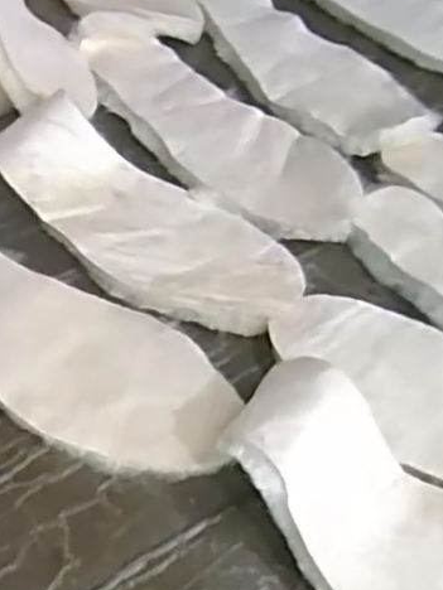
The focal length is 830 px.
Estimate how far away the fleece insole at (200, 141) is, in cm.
60.9
